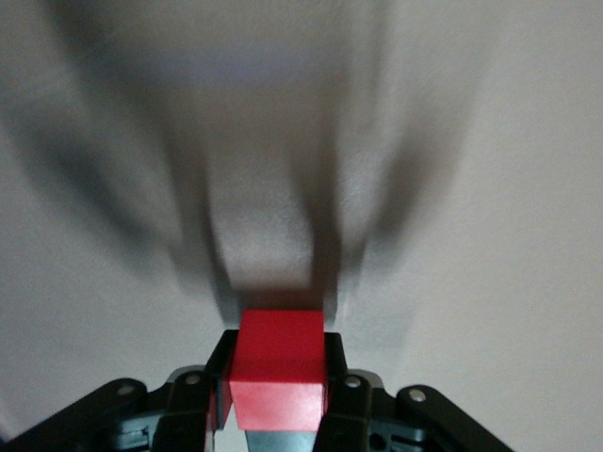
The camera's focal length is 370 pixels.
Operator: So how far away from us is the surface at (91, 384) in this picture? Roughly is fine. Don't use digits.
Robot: twenty centimetres
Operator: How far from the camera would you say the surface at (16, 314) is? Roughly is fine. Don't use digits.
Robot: seventeen centimetres
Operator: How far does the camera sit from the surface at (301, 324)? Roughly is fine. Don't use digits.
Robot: fourteen centimetres
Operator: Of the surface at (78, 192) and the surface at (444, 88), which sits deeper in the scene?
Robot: the surface at (78, 192)
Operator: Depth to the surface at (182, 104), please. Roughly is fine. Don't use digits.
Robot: eleven centimetres
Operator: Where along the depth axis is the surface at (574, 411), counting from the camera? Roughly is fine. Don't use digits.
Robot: twenty centimetres
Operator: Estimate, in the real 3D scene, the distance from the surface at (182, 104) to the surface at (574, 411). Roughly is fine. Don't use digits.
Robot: twenty-five centimetres
